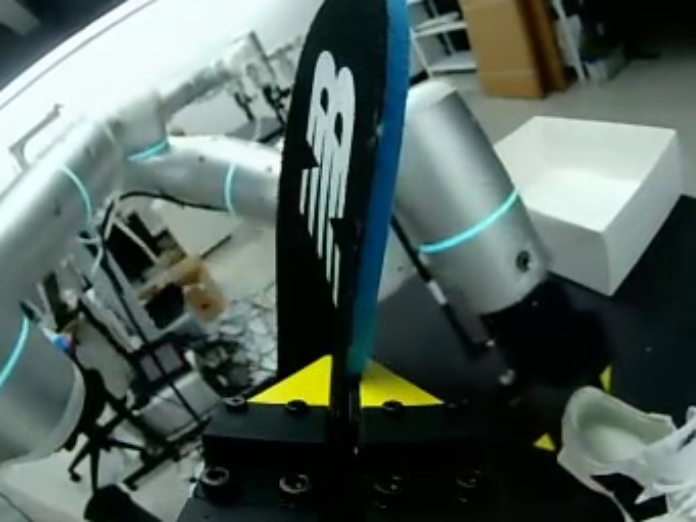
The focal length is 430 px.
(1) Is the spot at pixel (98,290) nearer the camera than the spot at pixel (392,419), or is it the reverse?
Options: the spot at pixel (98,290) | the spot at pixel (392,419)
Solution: the spot at pixel (392,419)
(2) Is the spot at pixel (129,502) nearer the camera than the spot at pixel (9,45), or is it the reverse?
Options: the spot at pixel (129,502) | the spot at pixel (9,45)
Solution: the spot at pixel (129,502)
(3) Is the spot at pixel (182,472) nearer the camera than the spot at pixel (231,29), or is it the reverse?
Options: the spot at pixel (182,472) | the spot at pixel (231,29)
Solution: the spot at pixel (182,472)
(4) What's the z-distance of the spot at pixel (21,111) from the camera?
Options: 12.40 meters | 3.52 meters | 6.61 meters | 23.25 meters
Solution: 3.52 meters
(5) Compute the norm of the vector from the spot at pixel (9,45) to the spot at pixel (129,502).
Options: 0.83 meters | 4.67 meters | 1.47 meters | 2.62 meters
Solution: 4.67 meters
